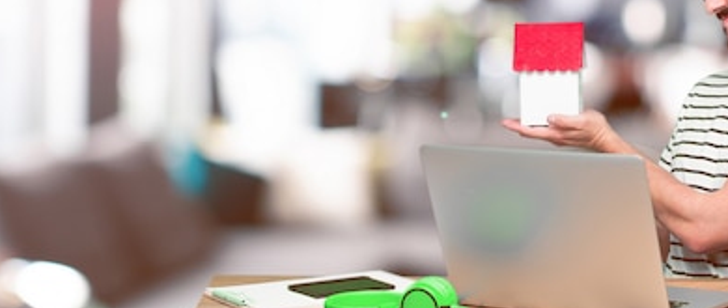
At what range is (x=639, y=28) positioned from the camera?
5242mm

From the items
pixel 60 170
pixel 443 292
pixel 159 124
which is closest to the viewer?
pixel 443 292

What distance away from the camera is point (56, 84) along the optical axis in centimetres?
494

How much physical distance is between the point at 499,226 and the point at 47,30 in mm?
3508

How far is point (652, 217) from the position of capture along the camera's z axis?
1496mm

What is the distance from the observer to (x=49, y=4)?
15.9 feet

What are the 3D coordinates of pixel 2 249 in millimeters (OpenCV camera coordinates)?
(-1025, 270, 3810)

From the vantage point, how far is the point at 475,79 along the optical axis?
5180 millimetres

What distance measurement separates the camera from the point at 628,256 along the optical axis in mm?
1539

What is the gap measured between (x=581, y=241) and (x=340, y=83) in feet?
12.2

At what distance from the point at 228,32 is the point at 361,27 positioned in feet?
1.72

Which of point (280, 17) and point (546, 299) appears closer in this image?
point (546, 299)

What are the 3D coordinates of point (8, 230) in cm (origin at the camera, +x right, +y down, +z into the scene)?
(-103, 22, 388)

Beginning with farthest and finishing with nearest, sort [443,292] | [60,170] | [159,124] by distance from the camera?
[159,124]
[60,170]
[443,292]

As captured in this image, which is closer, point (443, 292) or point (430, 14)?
point (443, 292)

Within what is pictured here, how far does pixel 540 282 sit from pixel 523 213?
0.09m

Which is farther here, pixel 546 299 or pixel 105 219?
pixel 105 219

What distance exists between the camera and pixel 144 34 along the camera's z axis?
5.10 metres

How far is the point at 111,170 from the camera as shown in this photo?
4653mm

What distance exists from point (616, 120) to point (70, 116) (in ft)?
6.88

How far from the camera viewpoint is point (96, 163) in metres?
4.60

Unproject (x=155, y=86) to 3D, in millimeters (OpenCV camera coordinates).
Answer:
(-809, -263, 5165)

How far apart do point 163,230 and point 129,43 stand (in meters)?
0.76
